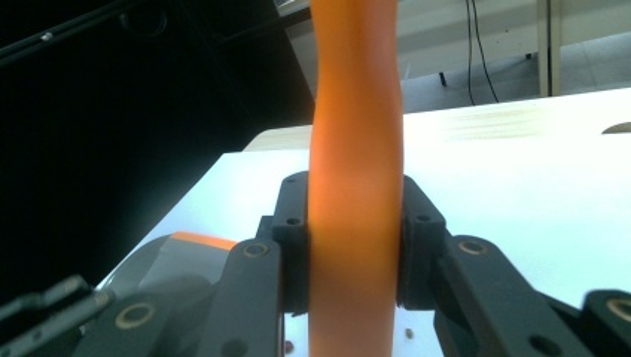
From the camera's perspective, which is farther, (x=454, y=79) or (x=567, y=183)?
(x=454, y=79)

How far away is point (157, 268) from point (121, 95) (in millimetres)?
983

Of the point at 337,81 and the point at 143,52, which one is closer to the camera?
the point at 337,81

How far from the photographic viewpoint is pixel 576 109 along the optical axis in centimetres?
33.0

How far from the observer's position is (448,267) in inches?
2.65

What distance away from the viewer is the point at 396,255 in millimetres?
81

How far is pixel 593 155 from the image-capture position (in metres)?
0.259

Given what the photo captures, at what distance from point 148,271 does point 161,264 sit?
0.018 meters

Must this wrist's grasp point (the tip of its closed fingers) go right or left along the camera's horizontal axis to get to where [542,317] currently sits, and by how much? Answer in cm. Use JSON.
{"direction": "right", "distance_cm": 2.6}

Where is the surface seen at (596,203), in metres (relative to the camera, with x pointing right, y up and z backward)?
(0.201, -0.017, -0.229)

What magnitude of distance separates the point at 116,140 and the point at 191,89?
0.378 m

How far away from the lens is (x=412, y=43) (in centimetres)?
133.0

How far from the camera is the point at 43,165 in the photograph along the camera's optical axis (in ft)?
3.191

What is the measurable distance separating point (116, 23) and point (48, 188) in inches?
24.38

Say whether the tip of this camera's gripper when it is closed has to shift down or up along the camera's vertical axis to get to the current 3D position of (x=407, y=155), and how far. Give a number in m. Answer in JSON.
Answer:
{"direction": "up", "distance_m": 0.034}

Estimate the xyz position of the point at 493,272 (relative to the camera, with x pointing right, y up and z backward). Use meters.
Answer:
(0.034, -0.018, -0.061)

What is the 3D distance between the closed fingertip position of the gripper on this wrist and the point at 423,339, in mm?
150

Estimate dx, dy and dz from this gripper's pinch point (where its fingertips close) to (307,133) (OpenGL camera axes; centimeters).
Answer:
(-2.1, 8.7, -44.6)

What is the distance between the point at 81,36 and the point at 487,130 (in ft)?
4.137

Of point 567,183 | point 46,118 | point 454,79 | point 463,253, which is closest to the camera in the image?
point 463,253

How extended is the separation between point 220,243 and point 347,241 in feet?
1.086

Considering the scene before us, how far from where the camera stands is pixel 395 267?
8.1cm

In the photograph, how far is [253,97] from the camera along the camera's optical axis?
1.325m

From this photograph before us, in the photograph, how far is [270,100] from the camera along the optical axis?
1326mm

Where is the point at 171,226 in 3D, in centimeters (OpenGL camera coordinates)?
(-20.8, -7.0, -47.0)

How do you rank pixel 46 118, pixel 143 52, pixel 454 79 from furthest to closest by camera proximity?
pixel 454 79 > pixel 143 52 > pixel 46 118
